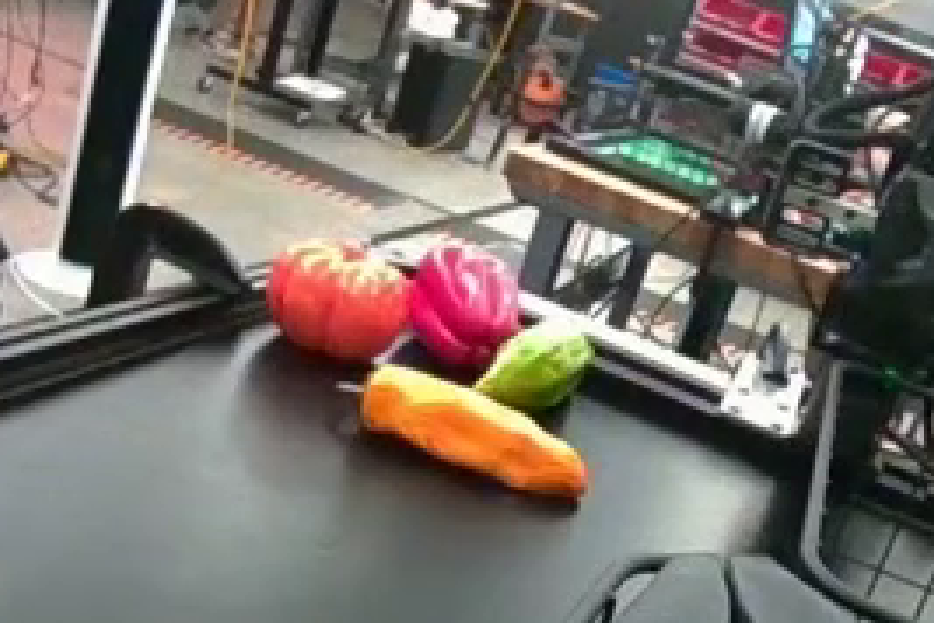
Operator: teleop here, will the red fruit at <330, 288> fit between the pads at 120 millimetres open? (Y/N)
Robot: Y.
